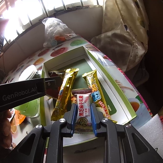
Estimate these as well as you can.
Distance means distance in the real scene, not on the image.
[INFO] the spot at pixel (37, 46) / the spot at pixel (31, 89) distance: 60.8 cm
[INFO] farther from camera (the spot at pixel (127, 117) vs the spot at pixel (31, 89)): the spot at pixel (127, 117)
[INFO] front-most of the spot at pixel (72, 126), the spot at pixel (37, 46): the spot at pixel (72, 126)
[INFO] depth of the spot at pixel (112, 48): 45.9 cm
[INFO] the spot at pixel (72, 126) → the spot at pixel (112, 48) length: 52.3 cm
